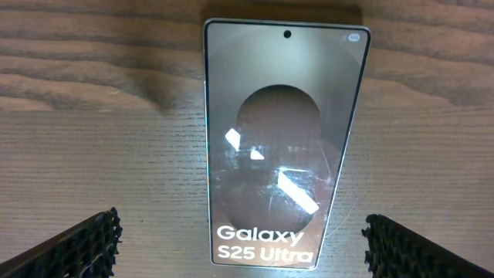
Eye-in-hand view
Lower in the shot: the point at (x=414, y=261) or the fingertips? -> the point at (x=414, y=261)
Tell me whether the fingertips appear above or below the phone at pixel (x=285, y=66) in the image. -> below
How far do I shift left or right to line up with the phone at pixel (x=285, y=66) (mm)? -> right by 18 millimetres
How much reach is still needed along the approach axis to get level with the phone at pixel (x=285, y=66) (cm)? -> 5.2 centimetres
